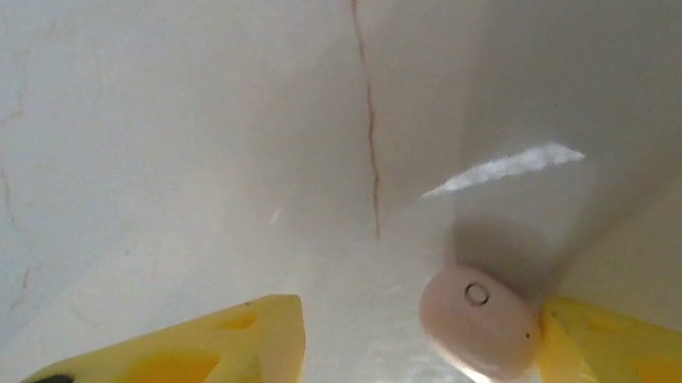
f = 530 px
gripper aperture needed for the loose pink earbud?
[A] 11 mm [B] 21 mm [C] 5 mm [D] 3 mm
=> [B] 21 mm
